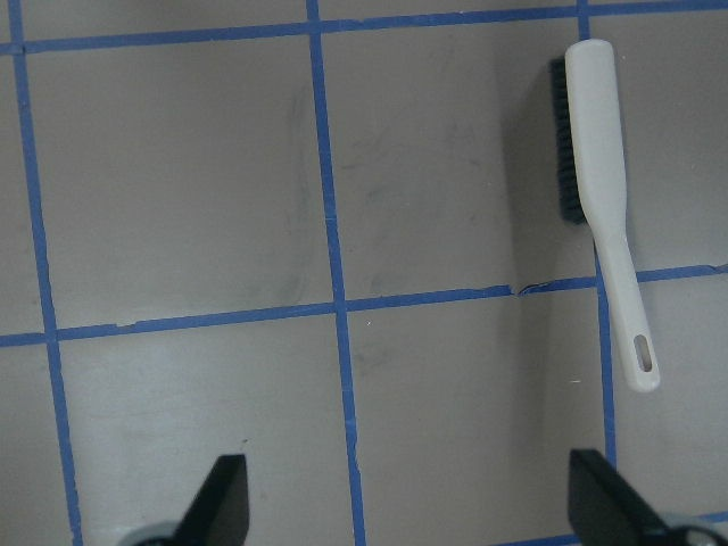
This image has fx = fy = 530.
depth of point x=226, y=435
I need it in cm.
Roughly 46.3 cm.
Is point x=249, y=479 out past 80 cm from the camera? (yes/no)
no
Report the depth value at point x=11, y=346. I need it in cm.
44.4 cm, roughly.
Work out how far point x=112, y=63 is from the camera's viewpoint. I need it in cm.
The depth is 43.8 cm.
So how far away from us is point x=586, y=462 in this picture, in cm?
Maybe 13.6 cm.
Roughly how far is point x=112, y=63 from point x=444, y=185 in the actual scene, in cm?
~29.9 cm
How far is point x=553, y=307 from point x=226, y=435, in cm?
Approximately 31.4 cm.
